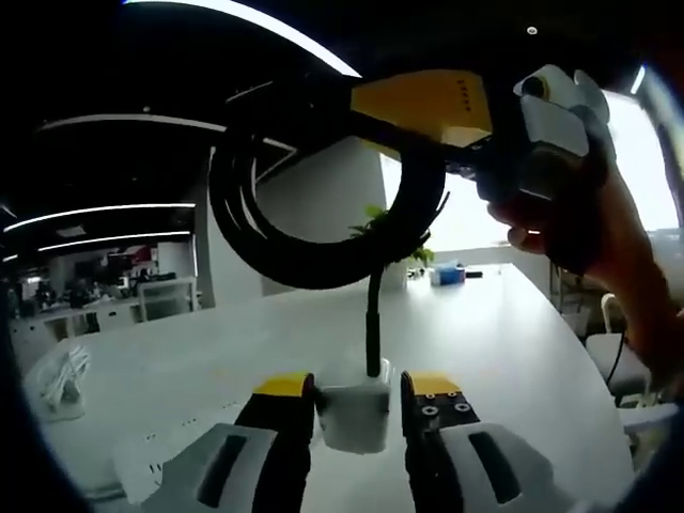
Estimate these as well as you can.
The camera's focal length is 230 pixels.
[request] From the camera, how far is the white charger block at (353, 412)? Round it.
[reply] about 3 inches
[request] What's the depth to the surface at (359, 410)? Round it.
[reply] about 3 inches
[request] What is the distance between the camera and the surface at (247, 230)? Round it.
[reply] about 3 inches
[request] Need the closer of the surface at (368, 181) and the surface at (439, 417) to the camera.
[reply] the surface at (439, 417)
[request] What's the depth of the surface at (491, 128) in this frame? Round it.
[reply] about 2 inches
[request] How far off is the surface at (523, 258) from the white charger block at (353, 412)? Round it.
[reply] about 89 inches
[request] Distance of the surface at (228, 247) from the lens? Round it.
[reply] about 87 inches
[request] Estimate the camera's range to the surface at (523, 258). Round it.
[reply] about 66 inches
